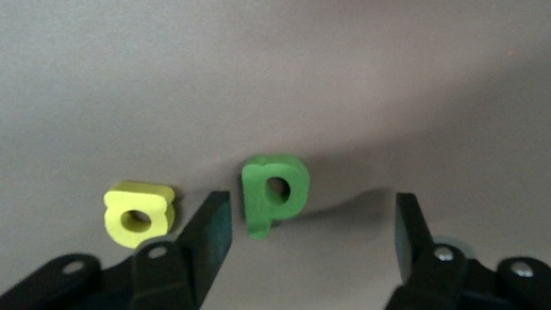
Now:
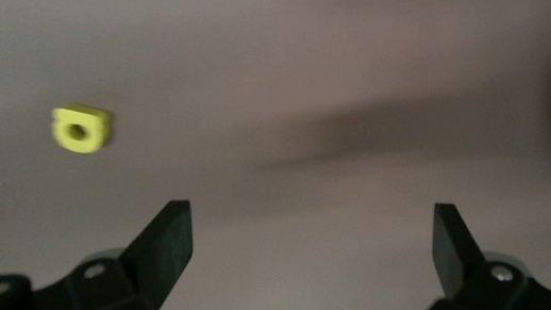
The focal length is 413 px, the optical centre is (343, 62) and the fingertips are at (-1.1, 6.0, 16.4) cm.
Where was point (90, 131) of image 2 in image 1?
[150, 216]
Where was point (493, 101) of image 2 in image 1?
out of view
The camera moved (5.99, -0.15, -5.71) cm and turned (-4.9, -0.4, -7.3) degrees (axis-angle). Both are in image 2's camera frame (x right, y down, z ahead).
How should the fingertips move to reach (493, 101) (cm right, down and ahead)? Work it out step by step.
Match in image 1: out of view, so can't triangulate
Depth by eye: about 21.0 cm
Right of the camera = (x - centre x) * depth / focal length = (493 - 343) * 21.0 / 413 = 7.6 cm
Down from the camera = (y - centre y) * depth / focal length = (101 - 62) * 21.0 / 413 = 2.0 cm
From the fingertips = (right, down, depth) - fingertips = (7.6, 2.0, 21.0) - (-1.1, 6.0, 16.4) = (8.7, -4.0, 4.6) cm
Is that point where the fingertips would close? no
